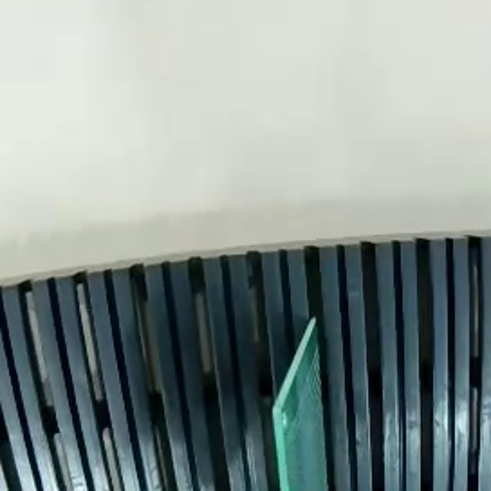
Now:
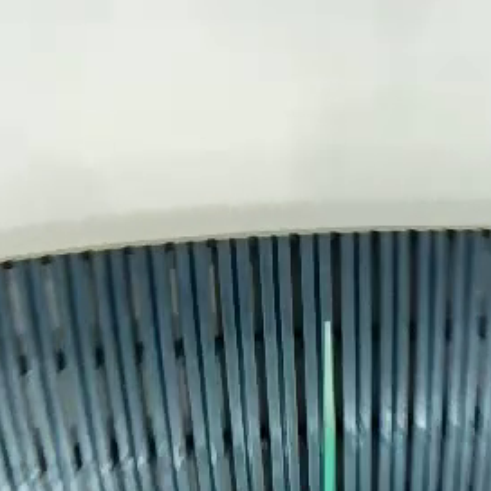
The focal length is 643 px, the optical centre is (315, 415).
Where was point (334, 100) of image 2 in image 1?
[362, 63]
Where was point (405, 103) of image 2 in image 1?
[455, 68]
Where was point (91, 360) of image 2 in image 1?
[41, 426]
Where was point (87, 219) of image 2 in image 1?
[34, 234]
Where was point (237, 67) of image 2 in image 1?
[228, 23]
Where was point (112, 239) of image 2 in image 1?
[68, 260]
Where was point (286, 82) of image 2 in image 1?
[295, 40]
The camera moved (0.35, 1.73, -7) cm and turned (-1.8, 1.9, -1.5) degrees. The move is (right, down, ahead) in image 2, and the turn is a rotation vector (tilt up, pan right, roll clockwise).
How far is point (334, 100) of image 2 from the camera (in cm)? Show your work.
Match in image 1: (362, 63)
Lens distortion: too large to triangulate
Estimated depth ≈ 24.0 cm
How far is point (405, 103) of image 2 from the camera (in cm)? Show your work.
Match in image 1: (455, 68)
Lens distortion: too large to triangulate
Estimated depth ≈ 24.5 cm
